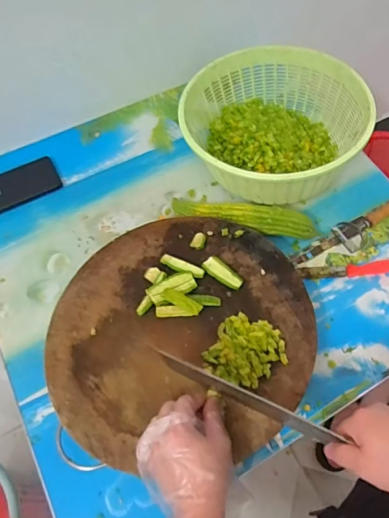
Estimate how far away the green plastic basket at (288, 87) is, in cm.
69.3
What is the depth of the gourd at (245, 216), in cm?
67.2
